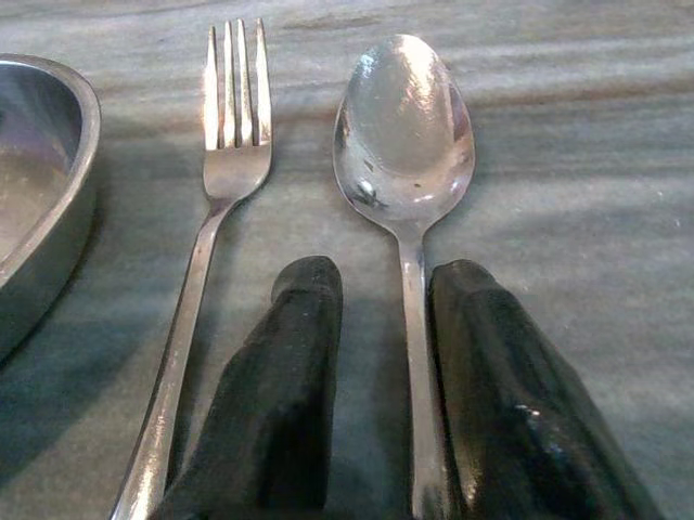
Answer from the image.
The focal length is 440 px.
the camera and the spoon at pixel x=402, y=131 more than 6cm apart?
Yes.
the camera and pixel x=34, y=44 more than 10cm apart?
Yes.
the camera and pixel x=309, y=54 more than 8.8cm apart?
Yes.
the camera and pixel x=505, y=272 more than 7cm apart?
Yes.
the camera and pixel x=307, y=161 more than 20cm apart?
No.
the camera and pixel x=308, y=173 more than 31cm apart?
No.
